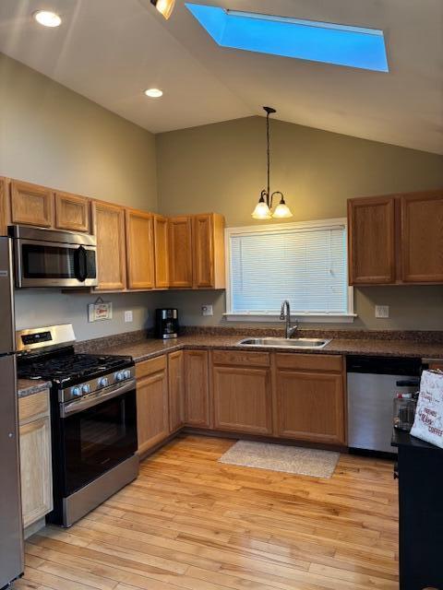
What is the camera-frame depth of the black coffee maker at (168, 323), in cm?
438.3
